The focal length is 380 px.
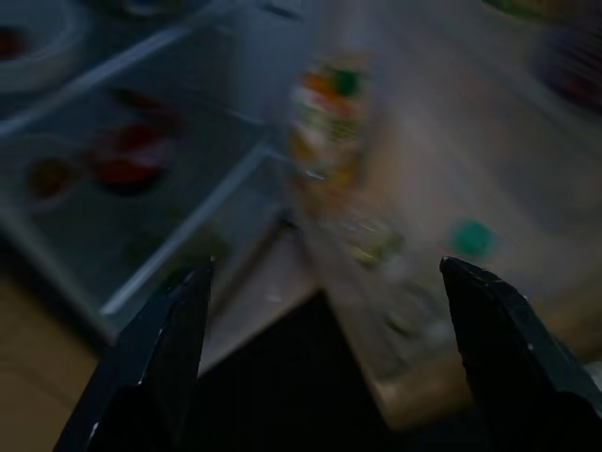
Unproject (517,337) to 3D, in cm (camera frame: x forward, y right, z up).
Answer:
(7.3, 4.3, -2.1)

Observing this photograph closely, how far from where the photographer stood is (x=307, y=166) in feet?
1.50

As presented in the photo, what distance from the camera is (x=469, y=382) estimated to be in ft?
0.30

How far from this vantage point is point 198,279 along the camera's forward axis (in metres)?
0.09

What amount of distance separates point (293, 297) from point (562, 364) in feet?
2.54

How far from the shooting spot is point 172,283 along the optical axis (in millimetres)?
85

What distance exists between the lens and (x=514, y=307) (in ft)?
0.26

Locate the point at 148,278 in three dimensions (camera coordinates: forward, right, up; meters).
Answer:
(0.543, -0.221, -0.073)

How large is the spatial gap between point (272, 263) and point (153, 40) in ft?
1.73

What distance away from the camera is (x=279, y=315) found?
0.82m

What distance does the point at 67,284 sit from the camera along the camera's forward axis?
394 millimetres

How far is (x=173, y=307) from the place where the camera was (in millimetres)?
78

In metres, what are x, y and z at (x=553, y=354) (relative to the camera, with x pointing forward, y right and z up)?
(0.068, 0.046, -0.023)

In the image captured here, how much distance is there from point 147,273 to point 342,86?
0.37 metres

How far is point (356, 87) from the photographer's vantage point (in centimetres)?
37.4

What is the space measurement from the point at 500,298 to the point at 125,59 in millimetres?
486
